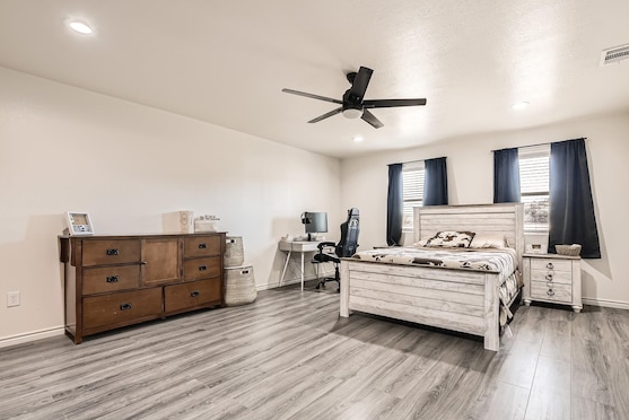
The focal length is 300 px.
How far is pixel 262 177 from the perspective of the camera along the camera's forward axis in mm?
5049

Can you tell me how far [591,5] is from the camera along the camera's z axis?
191cm

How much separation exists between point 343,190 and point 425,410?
5145 mm

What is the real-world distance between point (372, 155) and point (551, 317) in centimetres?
398

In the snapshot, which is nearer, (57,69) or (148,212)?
(57,69)

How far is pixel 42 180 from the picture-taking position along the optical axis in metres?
2.99

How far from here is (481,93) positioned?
3225 mm

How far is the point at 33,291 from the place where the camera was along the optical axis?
2.90 metres

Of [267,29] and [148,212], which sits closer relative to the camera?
[267,29]

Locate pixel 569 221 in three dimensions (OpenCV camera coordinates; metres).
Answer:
(3.47, 0.17, 3.97)

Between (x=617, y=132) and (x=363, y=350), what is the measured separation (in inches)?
170

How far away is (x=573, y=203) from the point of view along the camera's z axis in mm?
3963

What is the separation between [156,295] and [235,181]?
198 cm

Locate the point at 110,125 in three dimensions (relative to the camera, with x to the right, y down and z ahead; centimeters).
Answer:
(-228, -93, 344)

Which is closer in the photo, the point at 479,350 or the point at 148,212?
the point at 479,350

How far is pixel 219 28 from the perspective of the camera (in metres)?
2.25

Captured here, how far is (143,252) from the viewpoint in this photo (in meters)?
3.27

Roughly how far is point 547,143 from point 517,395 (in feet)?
12.6

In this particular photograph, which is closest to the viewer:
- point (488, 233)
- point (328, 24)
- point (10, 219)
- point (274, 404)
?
point (274, 404)

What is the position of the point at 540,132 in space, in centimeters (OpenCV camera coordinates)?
(330, -112, 432)

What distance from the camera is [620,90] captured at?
3.14m

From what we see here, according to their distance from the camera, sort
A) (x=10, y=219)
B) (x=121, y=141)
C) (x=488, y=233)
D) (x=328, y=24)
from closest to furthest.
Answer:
(x=328, y=24) → (x=10, y=219) → (x=121, y=141) → (x=488, y=233)

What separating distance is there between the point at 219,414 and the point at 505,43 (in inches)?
128
